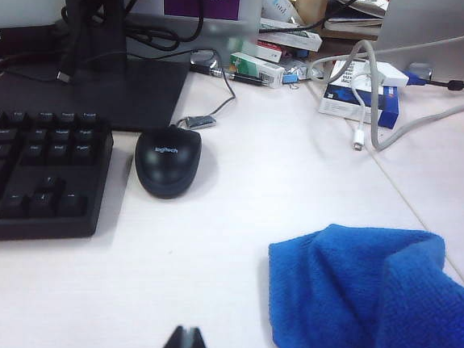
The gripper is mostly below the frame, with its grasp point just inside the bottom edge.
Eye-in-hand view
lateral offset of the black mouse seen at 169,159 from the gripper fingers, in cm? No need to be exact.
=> left: 4 centimetres
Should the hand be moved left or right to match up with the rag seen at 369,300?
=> right
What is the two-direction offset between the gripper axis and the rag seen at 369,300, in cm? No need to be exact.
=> right: 10 centimetres / down: 9 centimetres
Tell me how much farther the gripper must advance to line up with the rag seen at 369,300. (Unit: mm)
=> around 97 millimetres
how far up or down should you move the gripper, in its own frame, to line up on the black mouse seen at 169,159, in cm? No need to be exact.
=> down: 6 centimetres
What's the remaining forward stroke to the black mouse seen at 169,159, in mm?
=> around 229 millimetres
